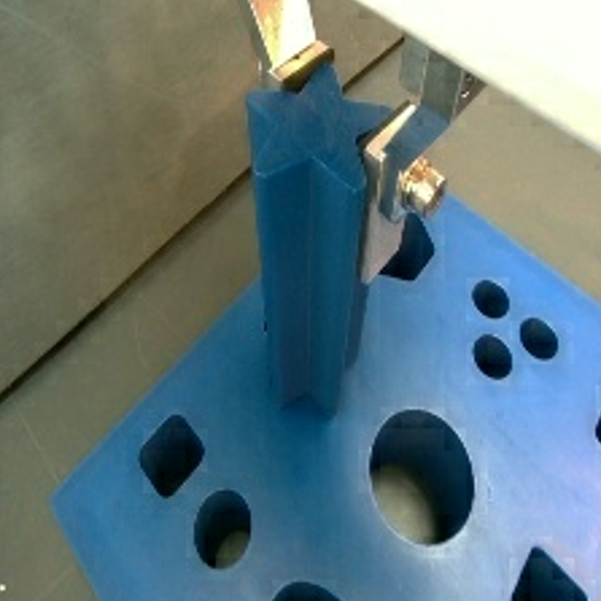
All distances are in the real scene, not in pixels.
distance from the spot at pixel (276, 481) to the spot at pixel (397, 122) is roughly 0.12 metres
The Euclidean distance from the spot at pixel (79, 25) to the spot at pixel (71, 238) measures 0.10 metres.
Seen from the camera, the spot at pixel (567, 405) lies at a depth of 0.19 metres.
The distance separating the spot at pixel (567, 405) and the spot at pixel (30, 195) is roughly 0.30 metres.
From the viewpoint of this photo, the spot at pixel (276, 481) is 0.18 metres away.
The spot at pixel (71, 238) is at a depth of 0.26 metres.
Between the spot at pixel (389, 246) and the spot at pixel (397, 122), the more distant from the lens is the spot at pixel (389, 246).
The spot at pixel (30, 195) lies at roughly 0.25 metres from the camera.
